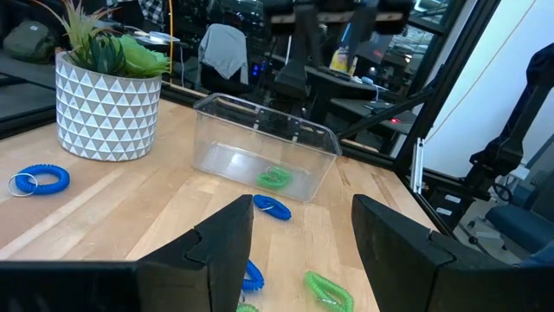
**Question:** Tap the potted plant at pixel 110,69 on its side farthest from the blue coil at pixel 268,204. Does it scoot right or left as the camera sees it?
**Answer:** Right.

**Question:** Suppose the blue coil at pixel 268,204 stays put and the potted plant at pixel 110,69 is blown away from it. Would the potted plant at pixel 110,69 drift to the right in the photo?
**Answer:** No.

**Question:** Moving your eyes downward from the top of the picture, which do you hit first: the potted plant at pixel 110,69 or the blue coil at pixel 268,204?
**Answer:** The potted plant.

